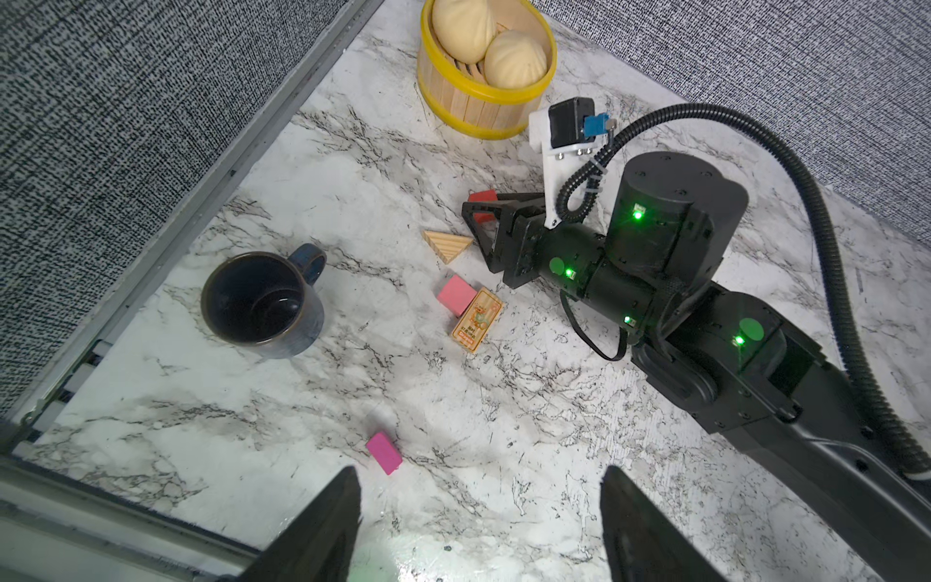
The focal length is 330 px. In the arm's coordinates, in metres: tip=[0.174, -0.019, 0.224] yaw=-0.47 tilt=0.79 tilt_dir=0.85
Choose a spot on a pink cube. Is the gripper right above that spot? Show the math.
Pink cube: at (379, 445)
Where the gripper would land: (415, 431)
Offset right in the image ≈ -0.031 m
Offset up in the image ≈ -0.008 m
Image right, in the arm's axes = (cos(yaw), sin(yaw)) = (cos(-0.47), sin(-0.47)) = (0.892, -0.453)
Image up, in the arm's axes = (-sin(yaw), cos(yaw)) = (0.453, 0.892)
Move = offset right * image right + offset up * image up = -0.031 * (0.892, -0.453) + (-0.008) * (0.453, 0.892) = (-0.031, 0.007) m
New position = tip + move = (0.174, -0.019) + (-0.031, 0.007) = (0.143, -0.012) m
Length of the move = sqrt((-0.031)^2 + 0.007^2) = 0.032 m
Lined up (within 0.02 m)? 0.032 >= 0.02, so no
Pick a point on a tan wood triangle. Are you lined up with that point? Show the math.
Tan wood triangle: at (447, 245)
Where the gripper would land: (415, 431)
Offset right in the image ≈ 0.024 m
Offset up in the image ≈ 0.172 m
Image right, in the arm's axes = (cos(yaw), sin(yaw)) = (cos(-0.47), sin(-0.47)) = (0.892, -0.453)
Image up, in the arm's axes = (-sin(yaw), cos(yaw)) = (0.453, 0.892)
Move = offset right * image right + offset up * image up = 0.024 * (0.892, -0.453) + 0.172 * (0.453, 0.892) = (0.099, 0.143) m
New position = tip + move = (0.174, -0.019) + (0.099, 0.143) = (0.273, 0.124) m
Length of the move = sqrt(0.099^2 + 0.143^2) = 0.174 m
Lined up (within 0.02 m)? 0.174 >= 0.02, so no
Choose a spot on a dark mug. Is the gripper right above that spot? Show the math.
Dark mug: at (260, 301)
Where the gripper would land: (415, 431)
Offset right in the image ≈ -0.138 m
Offset up in the image ≈ 0.102 m
Image right, in the arm's axes = (cos(yaw), sin(yaw)) = (cos(-0.47), sin(-0.47)) = (0.892, -0.453)
Image up, in the arm's axes = (-sin(yaw), cos(yaw)) = (0.453, 0.892)
Move = offset right * image right + offset up * image up = -0.138 * (0.892, -0.453) + 0.102 * (0.453, 0.892) = (-0.077, 0.153) m
New position = tip + move = (0.174, -0.019) + (-0.077, 0.153) = (0.097, 0.134) m
Length of the move = sqrt((-0.077)^2 + 0.153^2) = 0.171 m
Lined up (within 0.02 m)? 0.171 >= 0.02, so no
